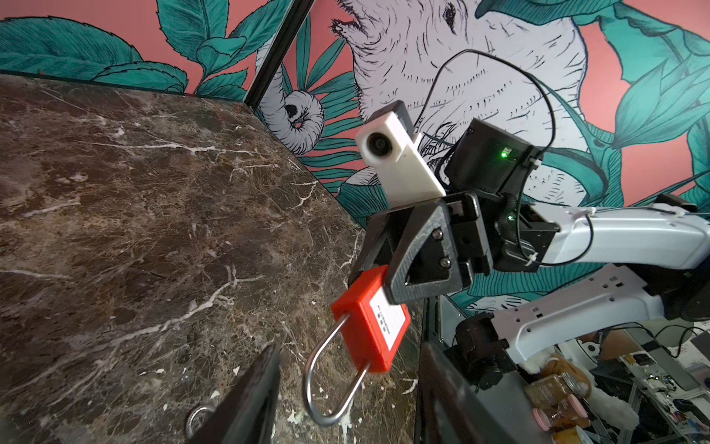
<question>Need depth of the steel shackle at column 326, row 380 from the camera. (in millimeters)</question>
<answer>331 mm.</answer>
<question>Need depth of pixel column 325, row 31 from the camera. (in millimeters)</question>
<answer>659 mm.</answer>
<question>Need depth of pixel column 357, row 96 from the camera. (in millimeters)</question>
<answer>680 mm.</answer>
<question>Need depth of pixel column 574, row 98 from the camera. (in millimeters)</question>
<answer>532 mm.</answer>
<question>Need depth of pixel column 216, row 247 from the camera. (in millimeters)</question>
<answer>351 mm.</answer>
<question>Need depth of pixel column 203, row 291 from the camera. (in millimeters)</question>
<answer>300 mm.</answer>
